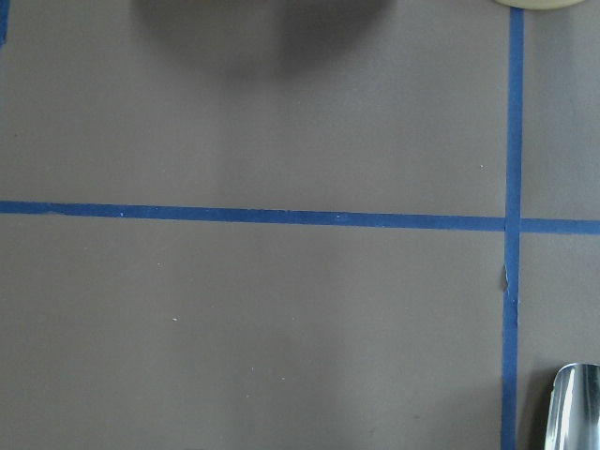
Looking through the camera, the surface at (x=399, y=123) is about thirty-two centimetres away.
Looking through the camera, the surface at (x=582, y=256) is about thirty centimetres away.
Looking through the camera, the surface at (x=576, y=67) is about thirty-one centimetres away.
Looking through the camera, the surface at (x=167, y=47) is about thirty-four centimetres away.
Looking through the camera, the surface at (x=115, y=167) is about thirty-three centimetres away.
